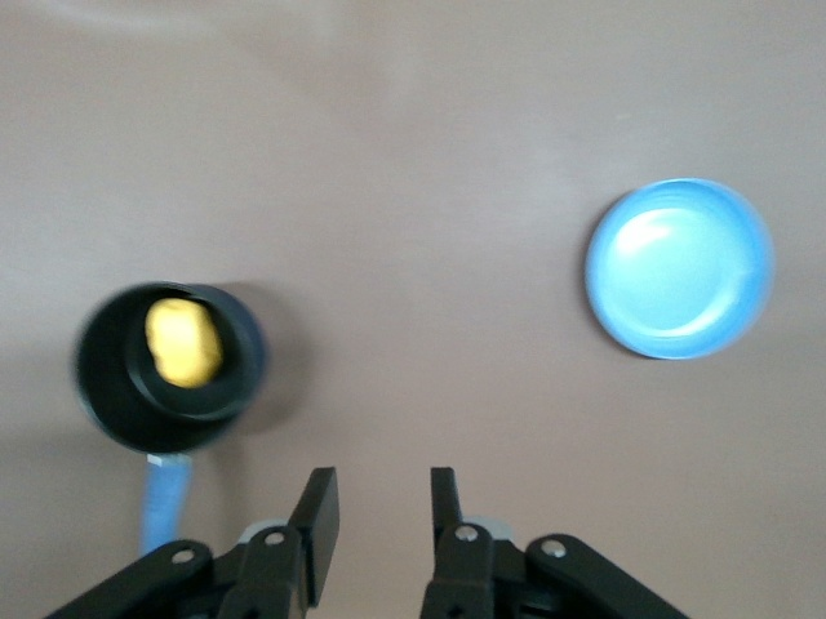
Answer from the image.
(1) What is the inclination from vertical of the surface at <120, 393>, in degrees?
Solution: 1 degree
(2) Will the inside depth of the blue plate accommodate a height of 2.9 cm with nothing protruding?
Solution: no
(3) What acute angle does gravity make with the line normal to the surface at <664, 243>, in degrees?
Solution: 1 degree
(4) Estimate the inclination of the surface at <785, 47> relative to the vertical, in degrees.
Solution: 90 degrees
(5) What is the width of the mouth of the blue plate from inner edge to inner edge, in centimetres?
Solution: 18.8 cm
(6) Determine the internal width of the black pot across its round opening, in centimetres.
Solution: 15.8 cm
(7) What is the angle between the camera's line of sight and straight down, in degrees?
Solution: 5 degrees
